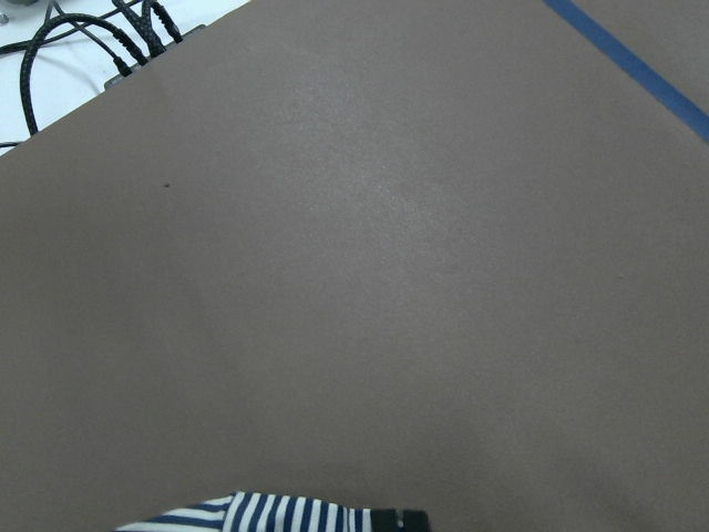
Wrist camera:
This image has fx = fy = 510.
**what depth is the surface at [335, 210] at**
Looks like 23.9cm.

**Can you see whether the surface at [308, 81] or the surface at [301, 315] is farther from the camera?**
It's the surface at [308, 81].

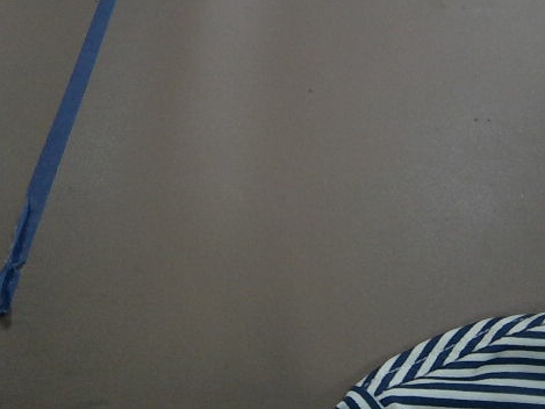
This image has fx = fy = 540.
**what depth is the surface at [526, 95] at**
Looks like 29.8cm.

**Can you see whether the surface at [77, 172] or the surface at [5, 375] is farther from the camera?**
It's the surface at [77, 172].

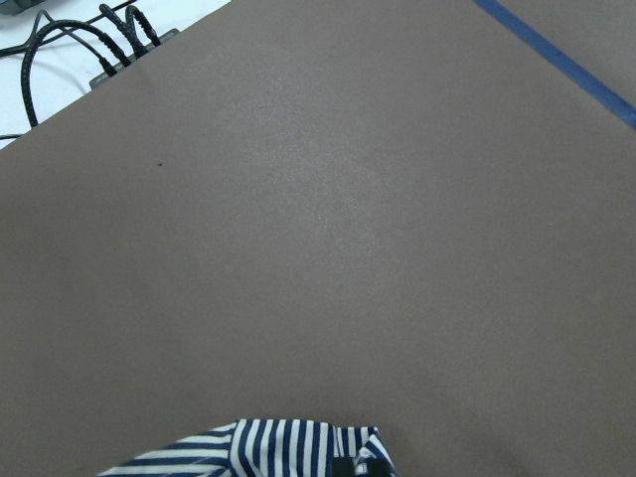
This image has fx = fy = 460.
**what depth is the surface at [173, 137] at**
Looks like 27.3cm.

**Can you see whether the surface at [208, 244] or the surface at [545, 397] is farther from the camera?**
It's the surface at [208, 244].

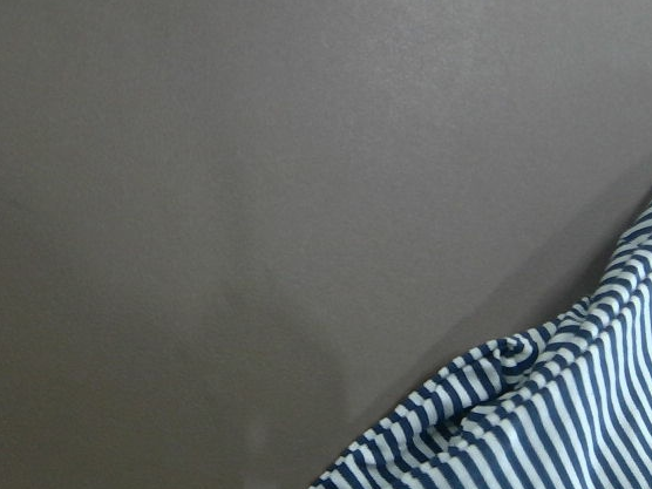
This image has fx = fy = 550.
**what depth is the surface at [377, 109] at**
Looks like 17.8cm.

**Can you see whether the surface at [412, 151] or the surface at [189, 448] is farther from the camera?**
It's the surface at [412, 151].

